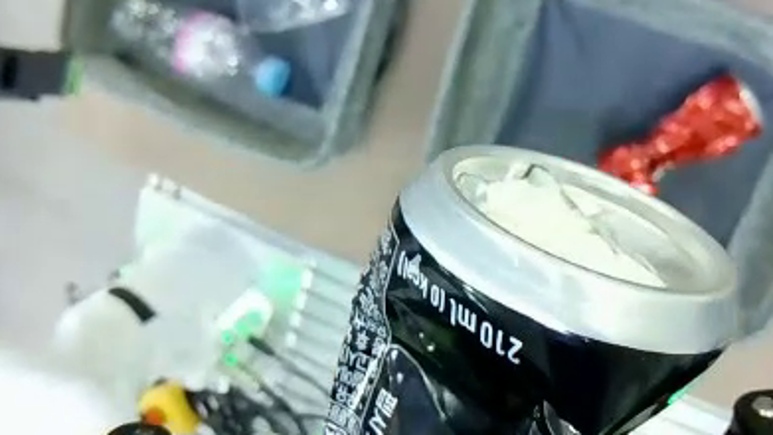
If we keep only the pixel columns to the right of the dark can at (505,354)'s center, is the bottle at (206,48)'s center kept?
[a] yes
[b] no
[b]
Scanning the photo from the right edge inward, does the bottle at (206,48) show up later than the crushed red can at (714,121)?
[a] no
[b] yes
[b]
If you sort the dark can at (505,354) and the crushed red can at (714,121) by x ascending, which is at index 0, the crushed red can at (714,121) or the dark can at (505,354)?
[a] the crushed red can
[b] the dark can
[b]
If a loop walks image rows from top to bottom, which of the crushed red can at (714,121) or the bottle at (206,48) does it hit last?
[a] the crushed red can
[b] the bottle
[a]
